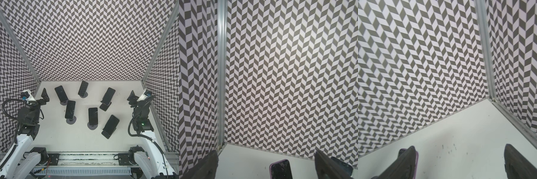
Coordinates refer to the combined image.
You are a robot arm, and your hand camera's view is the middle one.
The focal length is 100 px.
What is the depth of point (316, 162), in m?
0.086
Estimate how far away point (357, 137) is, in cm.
51.5
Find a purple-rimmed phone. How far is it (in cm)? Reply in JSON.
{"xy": [280, 169], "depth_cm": 30.1}
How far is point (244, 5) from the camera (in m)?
0.436
